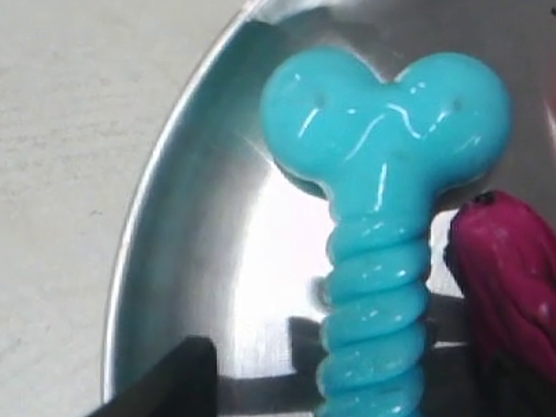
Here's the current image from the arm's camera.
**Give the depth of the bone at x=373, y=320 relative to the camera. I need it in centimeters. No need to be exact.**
around 15 centimeters

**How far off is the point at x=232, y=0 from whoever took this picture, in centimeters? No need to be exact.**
around 19 centimeters

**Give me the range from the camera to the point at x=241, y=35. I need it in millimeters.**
around 171 millimeters

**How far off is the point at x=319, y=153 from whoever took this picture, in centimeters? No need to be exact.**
around 16 centimeters

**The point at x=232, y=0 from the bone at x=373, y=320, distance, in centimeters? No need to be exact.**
around 9 centimeters

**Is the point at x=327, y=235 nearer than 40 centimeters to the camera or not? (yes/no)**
yes

